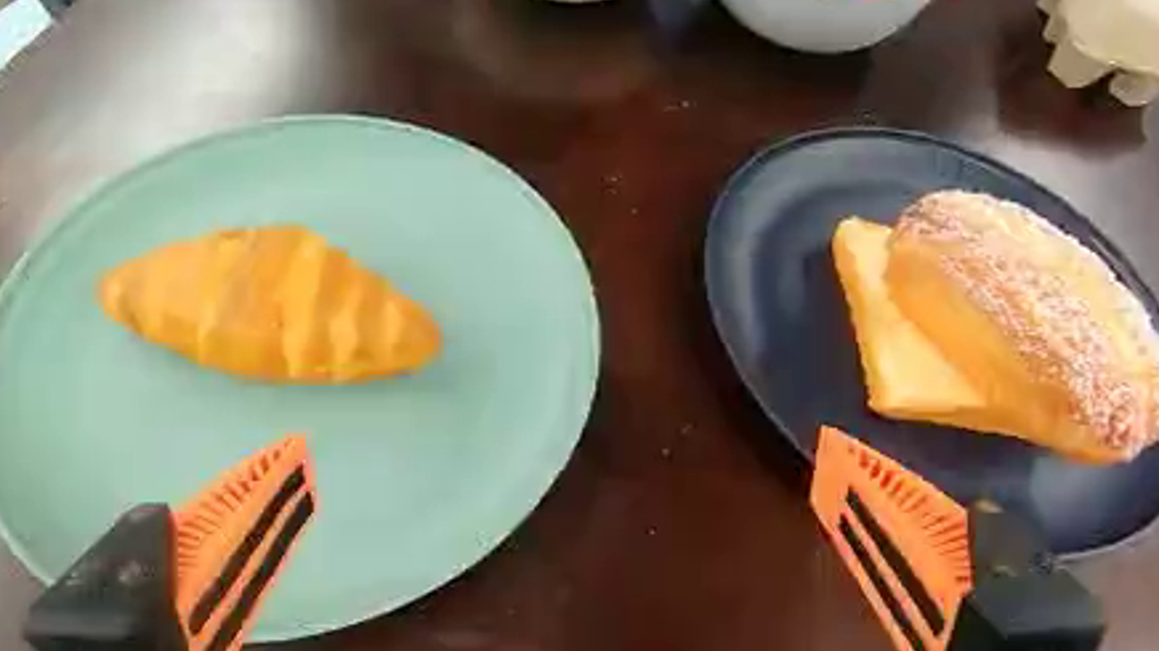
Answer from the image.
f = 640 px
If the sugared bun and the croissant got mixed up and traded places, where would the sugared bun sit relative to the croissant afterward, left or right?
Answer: Left
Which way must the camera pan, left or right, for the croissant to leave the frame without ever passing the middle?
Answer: Right
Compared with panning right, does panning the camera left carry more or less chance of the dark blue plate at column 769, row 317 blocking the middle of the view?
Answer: Less
